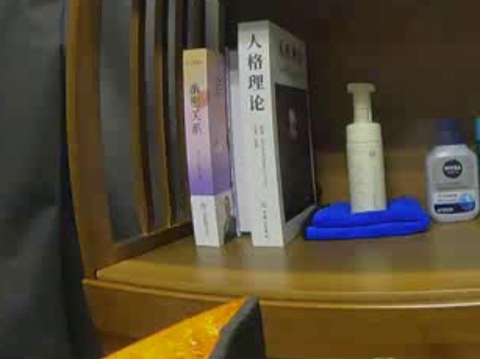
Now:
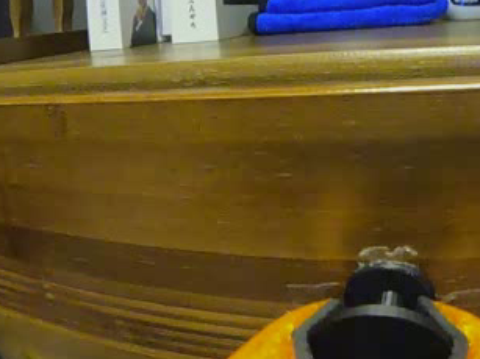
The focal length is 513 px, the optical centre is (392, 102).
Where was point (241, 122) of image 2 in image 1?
[318, 323]
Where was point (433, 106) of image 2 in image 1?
[403, 320]
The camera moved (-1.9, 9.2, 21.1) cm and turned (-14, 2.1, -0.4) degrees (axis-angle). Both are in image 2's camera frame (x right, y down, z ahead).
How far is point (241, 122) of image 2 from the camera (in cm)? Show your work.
Match in image 1: (318, 323)
Lens distortion: too large to triangulate
Depth ~ 16.4 cm
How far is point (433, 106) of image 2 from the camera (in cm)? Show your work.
Match in image 1: (403, 320)
Lens distortion: too large to triangulate
Depth ~ 15.9 cm
